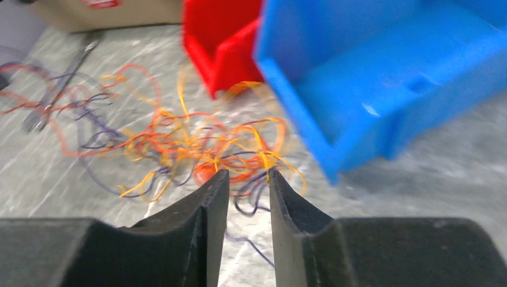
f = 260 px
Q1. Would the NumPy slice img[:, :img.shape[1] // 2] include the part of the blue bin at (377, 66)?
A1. No

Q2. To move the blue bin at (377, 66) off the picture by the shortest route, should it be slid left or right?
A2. Right

